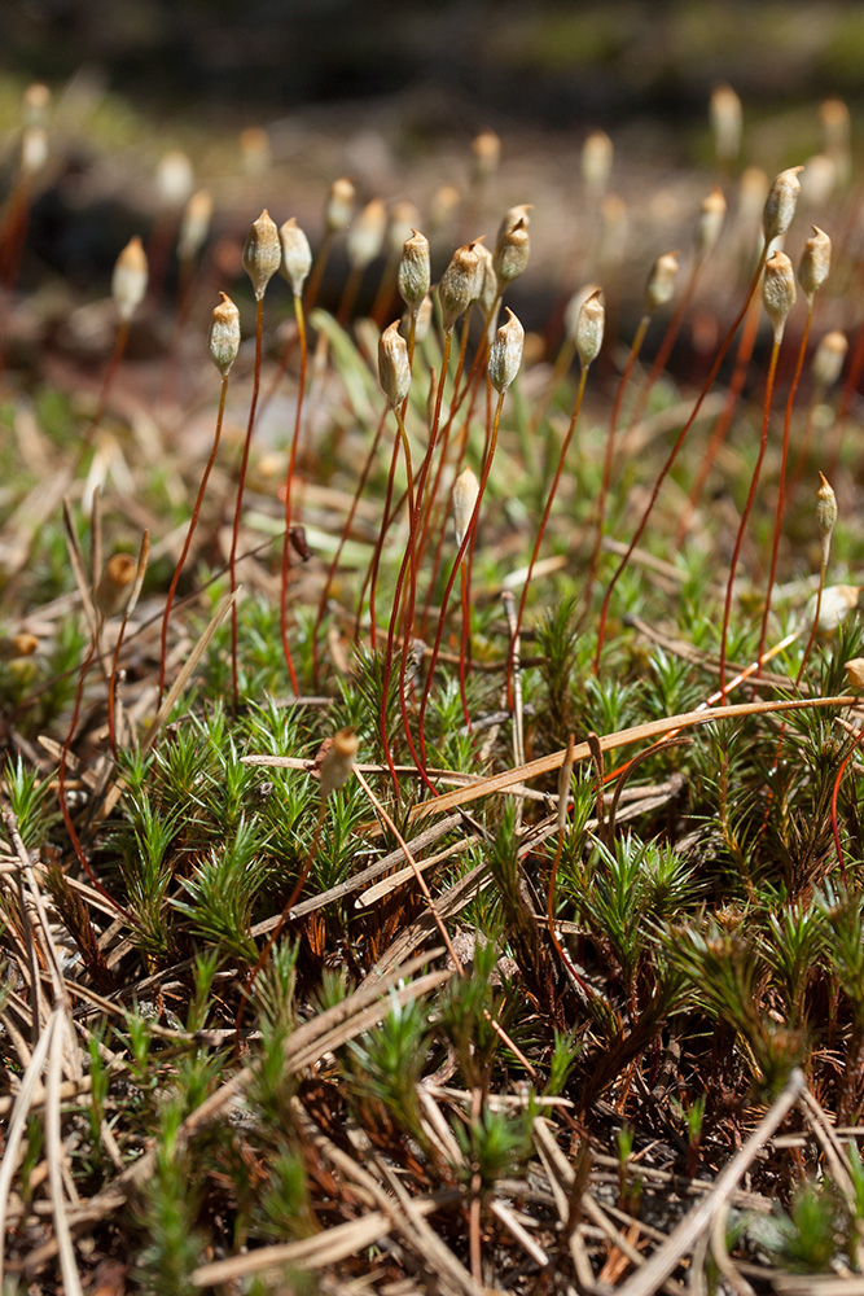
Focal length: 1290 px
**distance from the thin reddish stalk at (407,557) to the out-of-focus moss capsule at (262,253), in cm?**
2.4

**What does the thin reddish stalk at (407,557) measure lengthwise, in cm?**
3.4

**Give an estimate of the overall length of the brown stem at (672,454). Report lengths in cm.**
3.6

